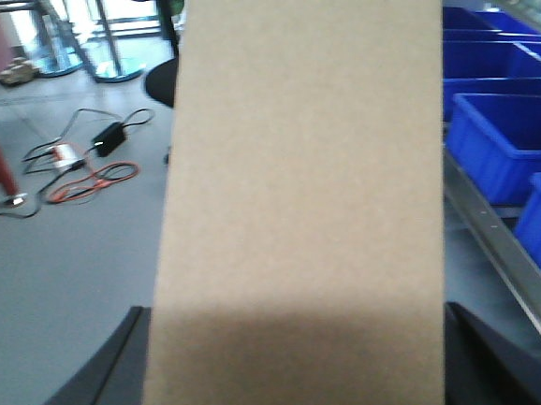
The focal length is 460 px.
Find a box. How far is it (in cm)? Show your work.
Location: (307, 186)
Edges: (164, 224), (442, 224)
Apparent size = 442 - 164 = 278 px
Physical size: about 4.9 cm
Depth = focal length * physical size / apparent size = 460 * 4.9 / 278 = 8.1 cm
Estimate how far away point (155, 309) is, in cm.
7.7
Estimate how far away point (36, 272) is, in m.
1.190
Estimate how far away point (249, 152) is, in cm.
8.2
